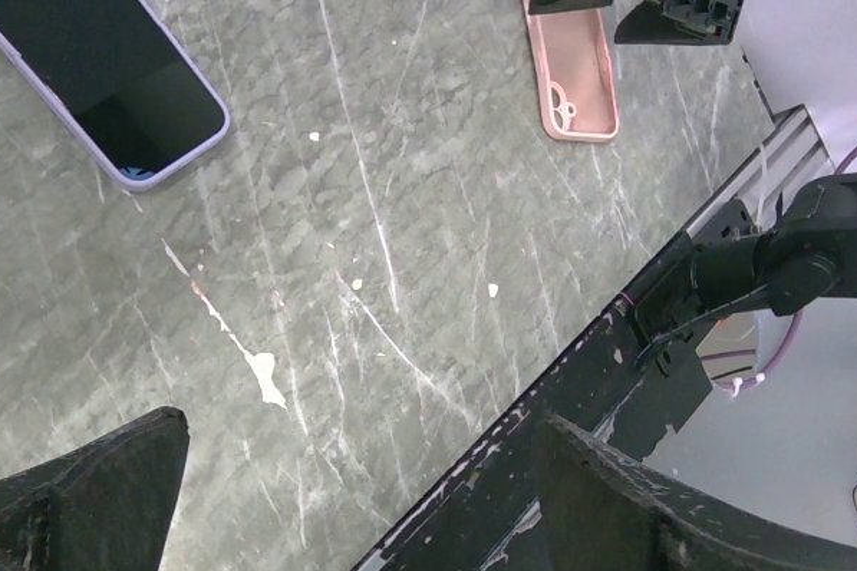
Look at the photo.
I need to move sideways to line up with the lilac phone located at (94, 50), and the move is 0.144 metres left.
Distance from the claw tips to the lavender case located at (131, 182) is estimated at 0.233 metres.
In the pointing direction, the distance still to close between the jaws and the lilac phone located at (94, 50) is 0.236 metres.
